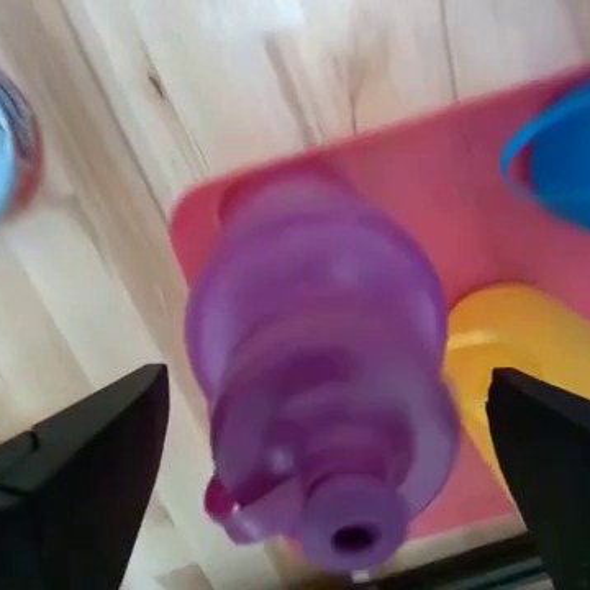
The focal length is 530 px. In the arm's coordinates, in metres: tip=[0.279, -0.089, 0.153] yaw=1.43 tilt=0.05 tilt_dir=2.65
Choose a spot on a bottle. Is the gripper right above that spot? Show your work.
Bottle: at (315, 317)
Where the gripper would land: (329, 388)
Offset right in the image ≈ -0.003 m
Offset up in the image ≈ 0.014 m
Image right, in the arm's axes = (cos(yaw), sin(yaw)) = (cos(1.43), sin(1.43)) = (0.140, 0.990)
Image up, in the arm's axes = (-sin(yaw), cos(yaw)) = (-0.990, 0.140)
Move = offset right · image right + offset up · image up = -0.003 · (0.140, 0.990) + 0.014 · (-0.990, 0.140) = (-0.014, -0.001) m
New position = tip + move = (0.279, -0.089) + (-0.014, -0.001) = (0.265, -0.090) m
Distance to move = √((-0.014)² + (-0.001)²) = 0.014 m
Lined up (within 0.02 m)? 0.014 < 0.02, so yes
